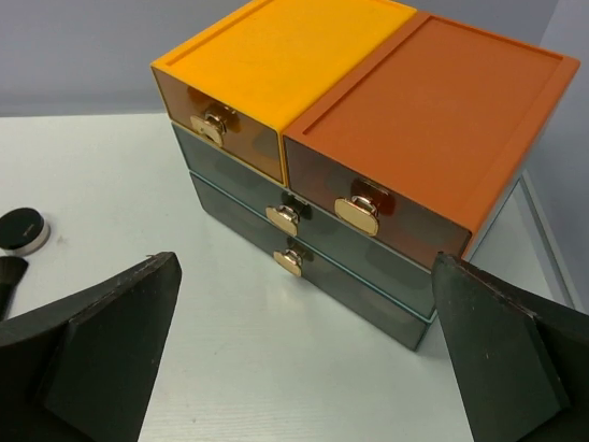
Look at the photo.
Q1. teleop here, will the orange-topped drawer box at 412,150 fit between the pads at 13cm open?
A1. No

Q2. Estimate the distance from the camera to the brush at 11,268. Reply in plain English.
A2. Around 52.1cm.

Q3. How far off is the orange-topped drawer box at 412,150 from whoever took this picture? Reply in plain English.
A3. Depth: 31.9cm.

